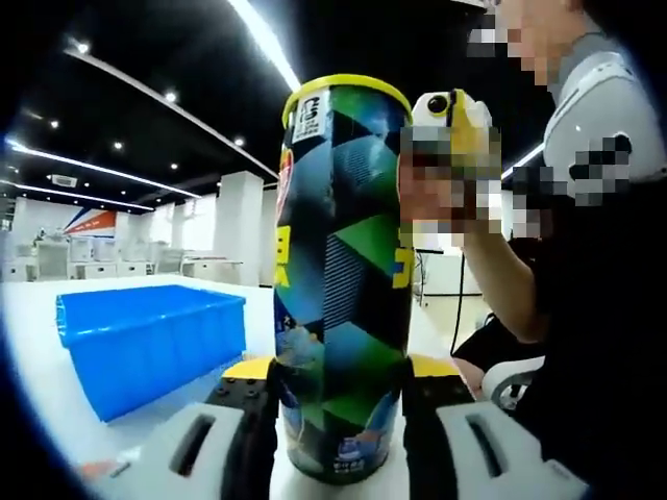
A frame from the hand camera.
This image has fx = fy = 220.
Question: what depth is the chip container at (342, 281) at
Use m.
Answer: 0.073 m

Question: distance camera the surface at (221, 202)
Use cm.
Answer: 415.5 cm

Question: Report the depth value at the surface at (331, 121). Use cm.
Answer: 7.2 cm

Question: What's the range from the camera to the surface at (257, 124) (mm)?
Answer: 2777 mm

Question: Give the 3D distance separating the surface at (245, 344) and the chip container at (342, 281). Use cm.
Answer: 25.2 cm

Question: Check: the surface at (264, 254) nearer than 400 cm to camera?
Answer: No

